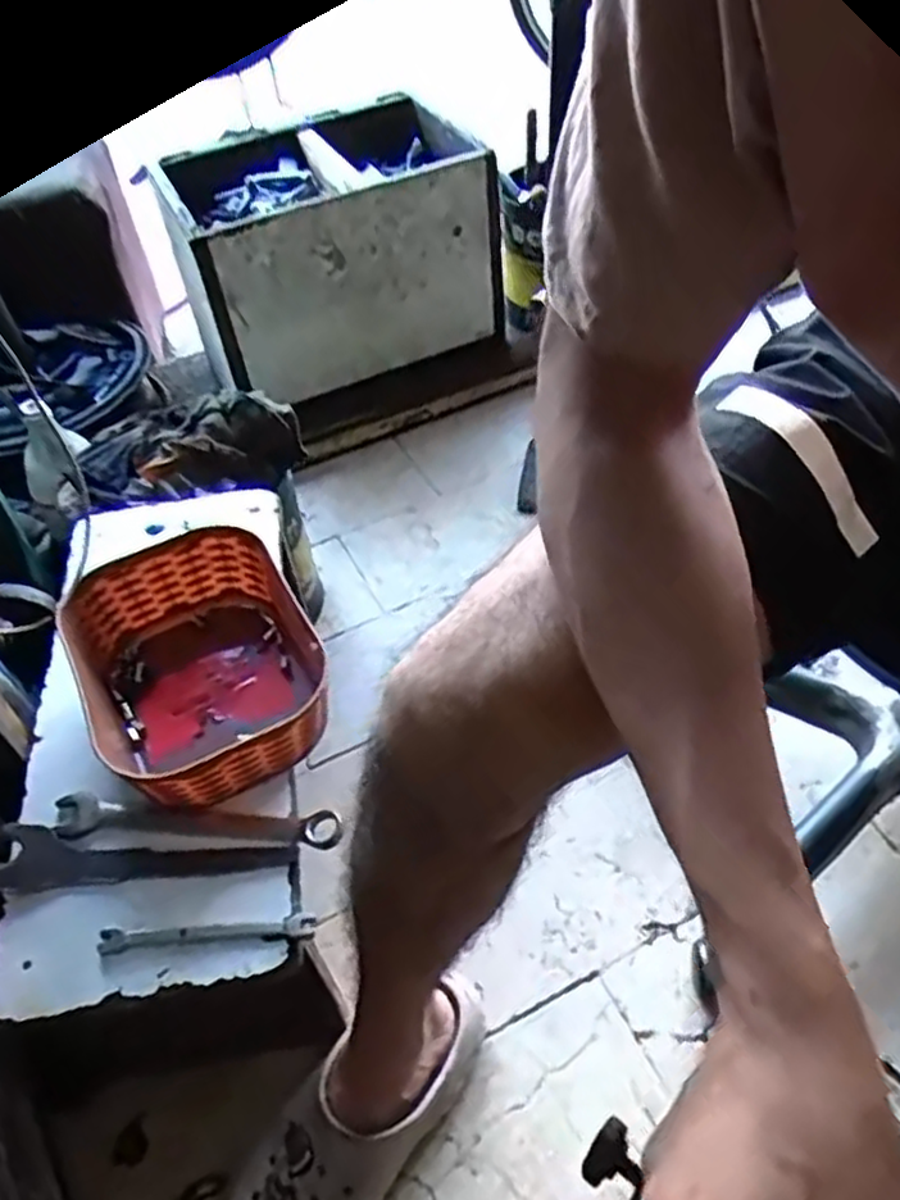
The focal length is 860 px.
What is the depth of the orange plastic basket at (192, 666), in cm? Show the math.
Edge pixels: (149, 547), (244, 791)
True span across the line of sight: about 19.4 cm
Span in pixels = sqrt((244 - 149)^2 + (791 - 547)^2) = 262 px
Distance from the camera = focal length * true span / span in pixels = 860 * 19.4 / 262 = 63.7 cm
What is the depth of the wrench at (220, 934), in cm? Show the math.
Edge pixels: (97, 943), (317, 926)
True span across the line of sight: about 13.8 cm
Span in pixels = sqrt((317 - 97)^2 + (943 - 926)^2) = 221 px
Distance from the camera = focal length * true span / span in pixels = 860 * 13.8 / 221 = 53.7 cm
